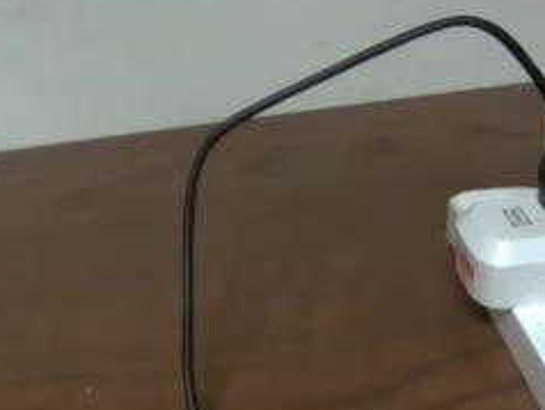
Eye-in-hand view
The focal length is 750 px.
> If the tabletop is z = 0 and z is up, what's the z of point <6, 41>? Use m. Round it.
0.09
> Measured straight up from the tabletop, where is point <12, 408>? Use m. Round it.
0.00
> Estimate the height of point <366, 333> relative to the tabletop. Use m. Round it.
0.00
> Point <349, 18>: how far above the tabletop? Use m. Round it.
0.07
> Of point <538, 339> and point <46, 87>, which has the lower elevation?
point <538, 339>
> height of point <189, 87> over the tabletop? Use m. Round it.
0.03
